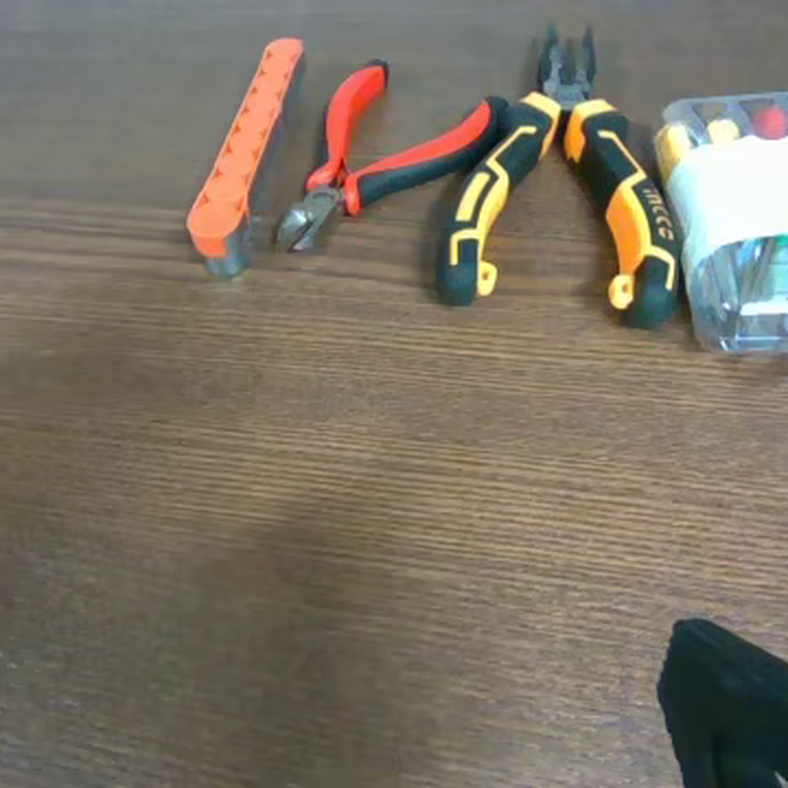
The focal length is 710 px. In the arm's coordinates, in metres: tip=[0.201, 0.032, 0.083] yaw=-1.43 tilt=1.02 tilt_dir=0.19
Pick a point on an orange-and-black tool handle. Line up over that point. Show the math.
Orange-and-black tool handle: at (465, 274)
Going straight down, the gripper lands at: (348, 747)
Error right in the image: about 0.042 m
Error up in the image: about 0.138 m
Image right, in the arm's axes = (cos(yaw), sin(yaw)) = (cos(-1.43), sin(-1.43)) = (0.140, -0.990)
Image up, in the arm's axes = (-sin(yaw), cos(yaw)) = (0.990, 0.140)
Move = error right * image right + error up * image up = 0.042 * (0.140, -0.990) + 0.138 * (0.990, 0.140) = (0.143, -0.022) m
Goal = tip + move = (0.201, 0.032) + (0.143, -0.022) = (0.344, 0.010) m
Length of the move = sqrt(0.143^2 + (-0.022)^2) = 0.145 m
Lined up before the move (within 0.02 m)? 0.145 >= 0.02, so no
